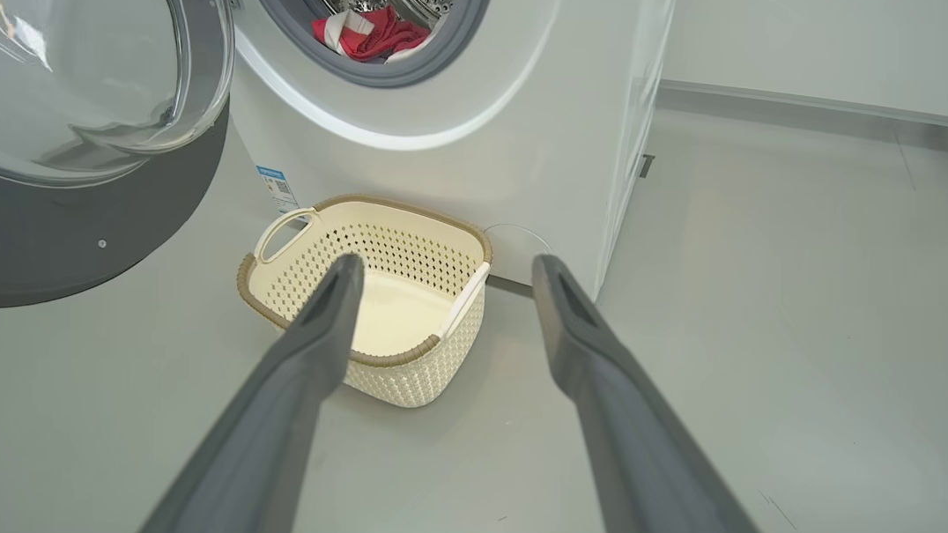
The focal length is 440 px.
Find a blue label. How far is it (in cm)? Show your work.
Location: (277, 179)
Endpoints: (268, 168), (290, 210)
Apparent size = sqrt((290 - 268)^2 + (210 - 168)^2) = 47 px
Real size: about 7.9 cm
Depth = focal length * real size / apparent size = 440 * 7.9 / 47 = 74.0 cm
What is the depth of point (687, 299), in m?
0.613
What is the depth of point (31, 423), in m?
0.574
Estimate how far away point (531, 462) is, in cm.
47.7
